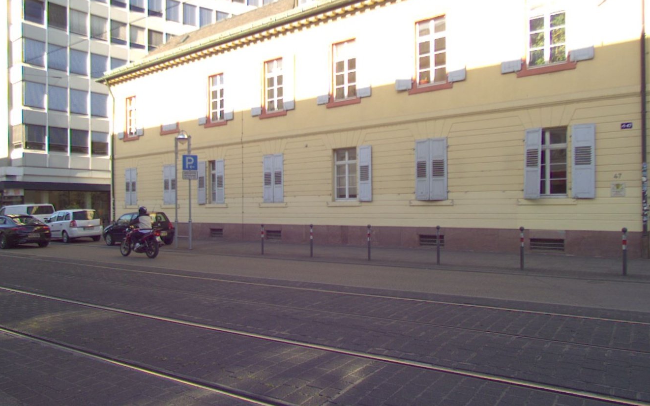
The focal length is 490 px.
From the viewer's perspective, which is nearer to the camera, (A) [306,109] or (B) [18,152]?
(A) [306,109]

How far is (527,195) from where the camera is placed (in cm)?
1521

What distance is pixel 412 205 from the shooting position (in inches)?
683

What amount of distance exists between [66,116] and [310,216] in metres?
28.3

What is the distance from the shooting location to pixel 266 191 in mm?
21005

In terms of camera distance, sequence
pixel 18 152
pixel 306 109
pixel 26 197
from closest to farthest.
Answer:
pixel 306 109 < pixel 18 152 < pixel 26 197

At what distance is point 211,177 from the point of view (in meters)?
23.3

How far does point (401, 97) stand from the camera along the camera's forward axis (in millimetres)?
17579

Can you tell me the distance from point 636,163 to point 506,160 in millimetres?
3236

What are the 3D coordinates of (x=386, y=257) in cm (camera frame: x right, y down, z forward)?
(183, 159, 1502)

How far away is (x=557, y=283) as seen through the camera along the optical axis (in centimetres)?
1020

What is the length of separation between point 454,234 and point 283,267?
6324mm

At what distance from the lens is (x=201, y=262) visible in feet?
48.1

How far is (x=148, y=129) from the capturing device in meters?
25.8

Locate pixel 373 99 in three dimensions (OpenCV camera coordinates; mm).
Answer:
(1753, -3678, 18144)

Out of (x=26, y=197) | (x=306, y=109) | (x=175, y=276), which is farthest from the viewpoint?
(x=26, y=197)

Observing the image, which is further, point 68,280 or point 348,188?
point 348,188

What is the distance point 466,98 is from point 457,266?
6.06 meters

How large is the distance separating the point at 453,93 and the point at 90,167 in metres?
33.0

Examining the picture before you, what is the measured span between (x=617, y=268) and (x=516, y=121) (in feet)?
17.4

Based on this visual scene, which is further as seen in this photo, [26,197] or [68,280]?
[26,197]

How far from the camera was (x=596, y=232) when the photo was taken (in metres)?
14.4

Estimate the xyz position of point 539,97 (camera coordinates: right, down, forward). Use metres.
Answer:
(6.27, -3.04, 15.12)
